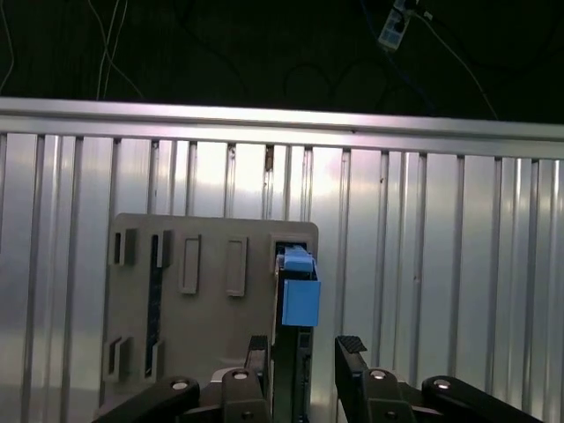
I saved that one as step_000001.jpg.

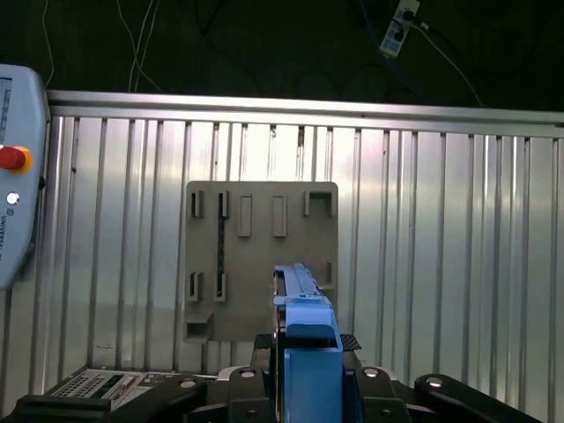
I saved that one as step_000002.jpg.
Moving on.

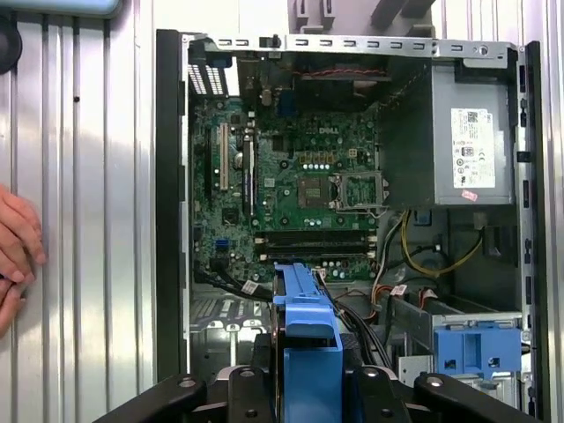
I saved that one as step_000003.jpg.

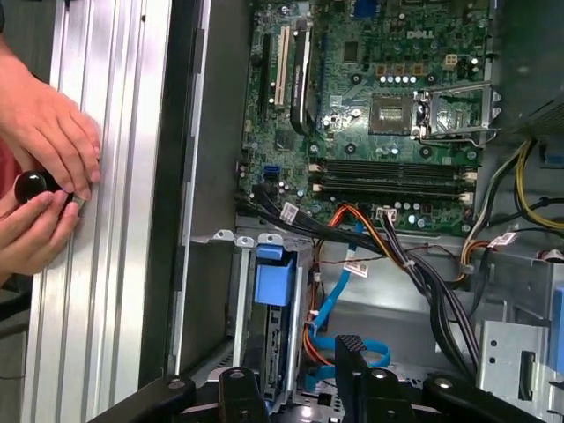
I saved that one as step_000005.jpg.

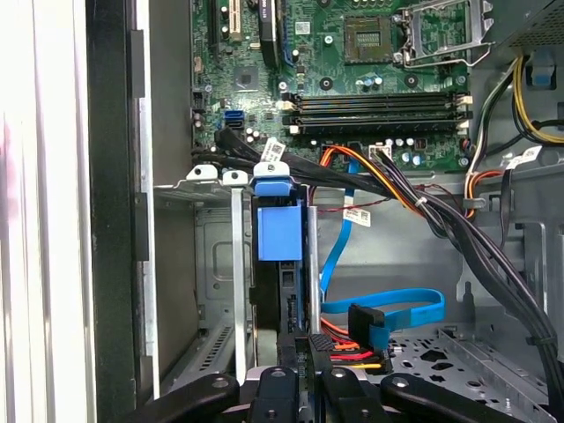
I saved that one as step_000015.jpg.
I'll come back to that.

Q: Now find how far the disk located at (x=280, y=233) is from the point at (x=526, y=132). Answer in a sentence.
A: Taking depth into account, the point at (x=526, y=132) and the disk located at (x=280, y=233) are 9.4 in apart.
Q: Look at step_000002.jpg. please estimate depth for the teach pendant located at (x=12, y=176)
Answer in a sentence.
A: The estimated depth of the teach pendant located at (x=12, y=176) from the camera is 17.6 in.
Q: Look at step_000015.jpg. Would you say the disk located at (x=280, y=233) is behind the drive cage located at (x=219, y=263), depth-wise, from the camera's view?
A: no
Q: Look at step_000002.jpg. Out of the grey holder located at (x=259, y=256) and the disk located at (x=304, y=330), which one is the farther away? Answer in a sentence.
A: From the camera's viewpoint, the farther of the grey holder located at (x=259, y=256) and the disk located at (x=304, y=330) is the grey holder.
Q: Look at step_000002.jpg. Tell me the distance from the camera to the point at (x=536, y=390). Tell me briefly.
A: The point at (x=536, y=390) sits 18.6 in from the camera.
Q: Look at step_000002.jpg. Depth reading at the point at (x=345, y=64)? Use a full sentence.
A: The distance between the camera and the point at (x=345, y=64) comes out to 52.7 in.
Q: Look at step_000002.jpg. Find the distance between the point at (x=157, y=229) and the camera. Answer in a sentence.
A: Measured from the camera, the point at (x=157, y=229) is 19.2 in away.
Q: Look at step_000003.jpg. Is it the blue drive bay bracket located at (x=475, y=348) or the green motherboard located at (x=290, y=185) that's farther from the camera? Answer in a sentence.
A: Checking the blue drive bay bracket located at (x=475, y=348) against the green motherboard located at (x=290, y=185), the farther from the camera turns out to be the green motherboard.
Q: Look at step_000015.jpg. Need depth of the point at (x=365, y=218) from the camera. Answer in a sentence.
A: The image puts the point at (x=365, y=218) at a depth of 10.6 in.
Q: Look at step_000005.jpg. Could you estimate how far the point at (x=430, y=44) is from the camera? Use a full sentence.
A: The distance between the camera and the point at (x=430, y=44) comes out to 13.8 in.
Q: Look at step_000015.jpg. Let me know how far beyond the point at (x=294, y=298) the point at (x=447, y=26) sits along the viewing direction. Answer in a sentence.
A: From the camera, the point at (x=447, y=26) is more distant than the point at (x=294, y=298) by 5.1 in.
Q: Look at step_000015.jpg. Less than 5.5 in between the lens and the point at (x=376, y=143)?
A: no
